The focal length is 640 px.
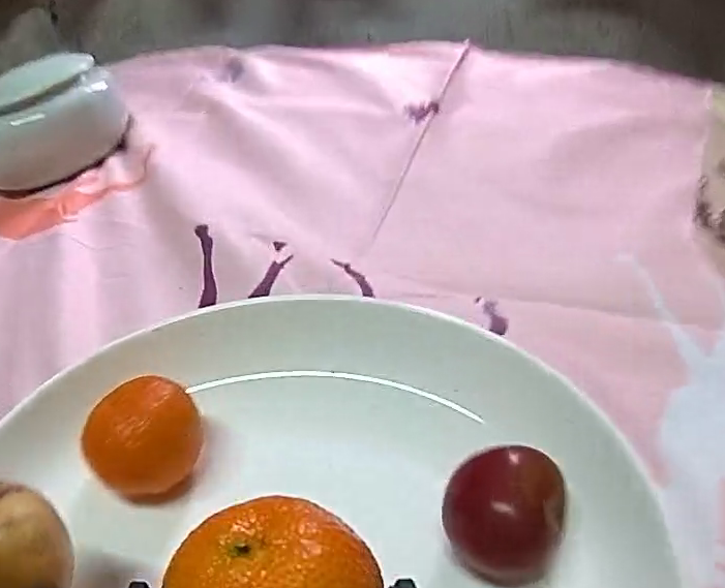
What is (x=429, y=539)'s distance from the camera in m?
0.199

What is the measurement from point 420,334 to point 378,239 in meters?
0.119

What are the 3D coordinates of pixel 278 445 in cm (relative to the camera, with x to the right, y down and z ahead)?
(-3.1, 5.7, 23.2)

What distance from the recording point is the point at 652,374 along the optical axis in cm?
25.9

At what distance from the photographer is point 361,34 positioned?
1.047m

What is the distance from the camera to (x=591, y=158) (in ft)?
1.343

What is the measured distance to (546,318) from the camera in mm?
293

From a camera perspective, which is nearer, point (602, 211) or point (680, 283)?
point (680, 283)

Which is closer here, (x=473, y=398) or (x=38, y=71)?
(x=473, y=398)

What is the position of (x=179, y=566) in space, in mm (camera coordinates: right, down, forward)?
(-34, 50, 106)

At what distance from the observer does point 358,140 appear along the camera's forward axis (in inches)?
17.49

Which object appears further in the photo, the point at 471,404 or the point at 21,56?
the point at 21,56

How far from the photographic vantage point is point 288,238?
1.142 ft

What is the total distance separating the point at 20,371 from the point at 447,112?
1.129 ft

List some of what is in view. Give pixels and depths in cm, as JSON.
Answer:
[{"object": "lidded pale green jar", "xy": [49, 123], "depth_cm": 43.4}, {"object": "tangerine", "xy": [142, 435], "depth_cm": 20.3}, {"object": "white plate", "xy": [596, 435], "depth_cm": 19.8}, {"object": "dark red plum", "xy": [503, 515], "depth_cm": 17.0}]

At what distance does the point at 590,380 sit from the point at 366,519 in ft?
0.385

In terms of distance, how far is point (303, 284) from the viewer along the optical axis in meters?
0.308

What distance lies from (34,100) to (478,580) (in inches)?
17.55
